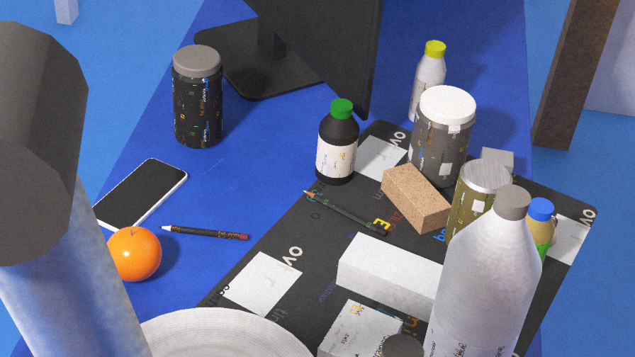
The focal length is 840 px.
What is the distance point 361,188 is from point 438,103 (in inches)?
6.43

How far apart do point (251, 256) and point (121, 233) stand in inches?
6.67

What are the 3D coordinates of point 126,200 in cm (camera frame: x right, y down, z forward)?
(-25.6, 2.9, 112.6)

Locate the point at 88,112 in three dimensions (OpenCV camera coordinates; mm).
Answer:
(-724, -209, 2655)

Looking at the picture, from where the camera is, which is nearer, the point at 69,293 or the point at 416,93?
the point at 69,293

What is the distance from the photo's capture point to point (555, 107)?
2.583m

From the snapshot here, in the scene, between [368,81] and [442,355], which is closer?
[442,355]

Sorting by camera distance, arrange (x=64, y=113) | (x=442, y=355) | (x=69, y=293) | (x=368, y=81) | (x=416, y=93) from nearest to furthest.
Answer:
1. (x=64, y=113)
2. (x=69, y=293)
3. (x=442, y=355)
4. (x=368, y=81)
5. (x=416, y=93)

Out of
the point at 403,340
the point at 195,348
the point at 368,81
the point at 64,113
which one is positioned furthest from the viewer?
the point at 368,81

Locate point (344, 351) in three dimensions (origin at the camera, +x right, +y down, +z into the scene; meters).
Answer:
(0.030, 0.193, 0.938)

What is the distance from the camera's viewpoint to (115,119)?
2.638 meters

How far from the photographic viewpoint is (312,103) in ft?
4.388

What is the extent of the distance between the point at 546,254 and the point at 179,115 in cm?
54.1

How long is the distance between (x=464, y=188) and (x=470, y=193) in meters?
0.011

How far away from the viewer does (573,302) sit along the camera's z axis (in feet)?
7.208

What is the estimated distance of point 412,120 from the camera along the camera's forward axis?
131.7 cm

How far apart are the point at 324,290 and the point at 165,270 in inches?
7.85

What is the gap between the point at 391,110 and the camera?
1.339 metres

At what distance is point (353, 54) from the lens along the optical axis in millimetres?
1149

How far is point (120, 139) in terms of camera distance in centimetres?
256.6

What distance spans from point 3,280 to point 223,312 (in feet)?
2.040

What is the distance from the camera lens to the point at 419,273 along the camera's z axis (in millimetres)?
1017

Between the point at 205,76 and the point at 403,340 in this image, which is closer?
the point at 403,340
